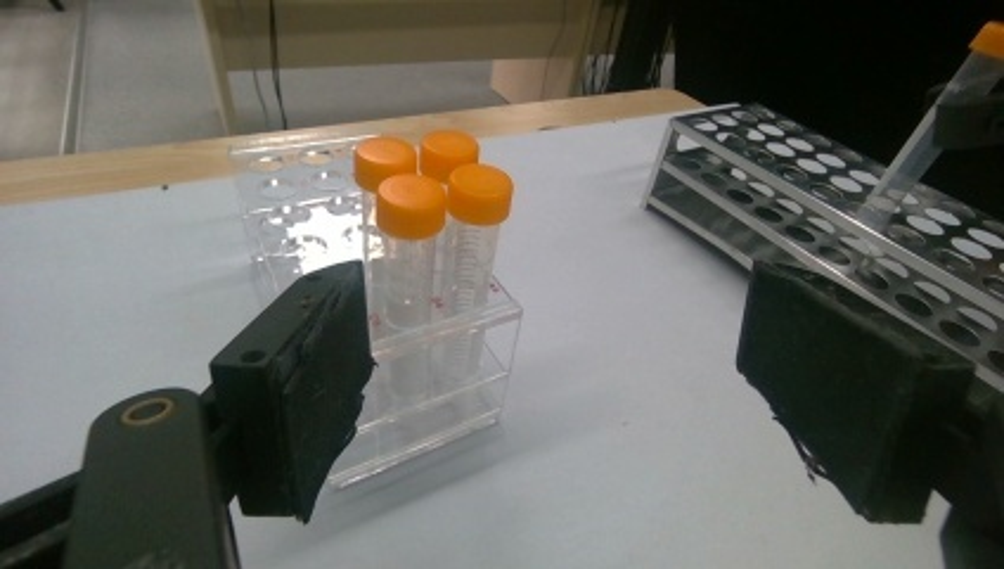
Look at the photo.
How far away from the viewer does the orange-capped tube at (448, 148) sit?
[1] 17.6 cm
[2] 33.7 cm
[1]

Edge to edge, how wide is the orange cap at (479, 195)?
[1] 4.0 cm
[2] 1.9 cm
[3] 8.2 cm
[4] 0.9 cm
[2]

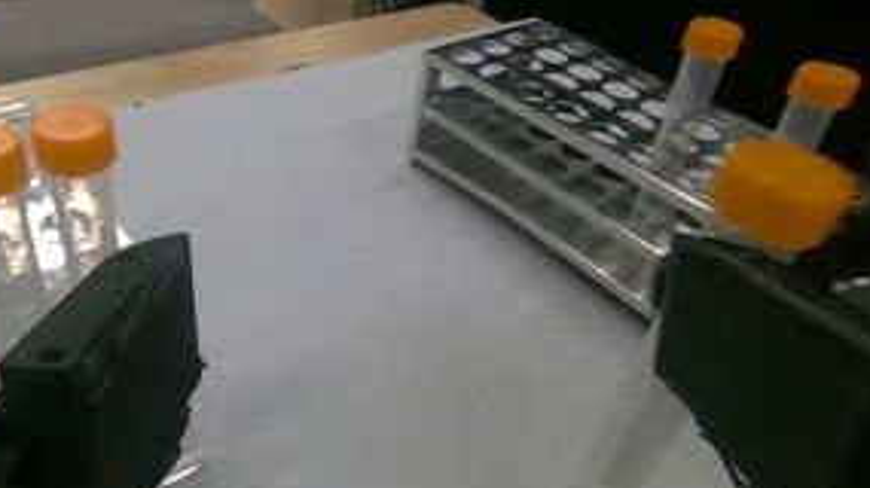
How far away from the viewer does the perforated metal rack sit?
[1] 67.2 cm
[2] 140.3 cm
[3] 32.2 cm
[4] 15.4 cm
[3]

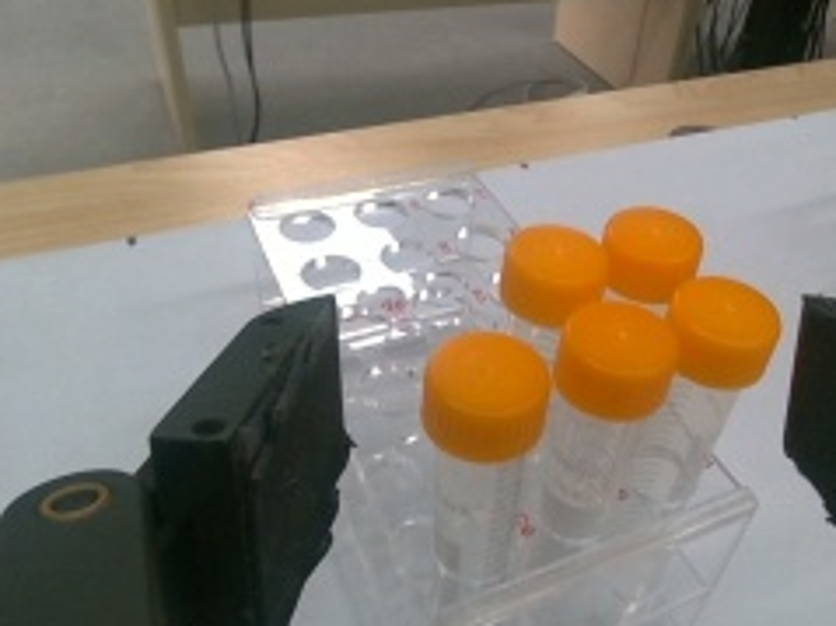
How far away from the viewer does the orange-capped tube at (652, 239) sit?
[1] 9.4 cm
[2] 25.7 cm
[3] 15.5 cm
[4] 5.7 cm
[3]

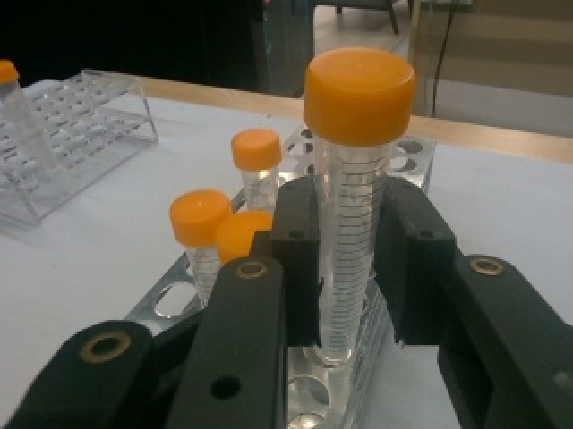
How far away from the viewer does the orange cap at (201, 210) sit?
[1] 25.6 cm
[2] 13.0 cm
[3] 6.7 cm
[2]

